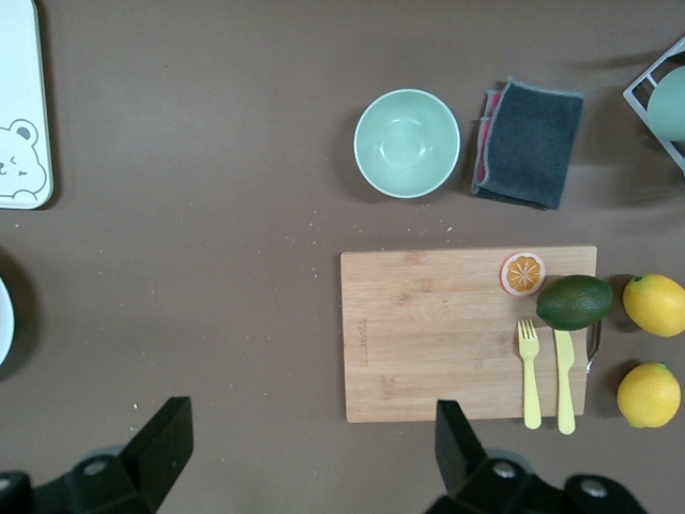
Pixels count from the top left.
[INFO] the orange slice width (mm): 57
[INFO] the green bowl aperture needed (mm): 119
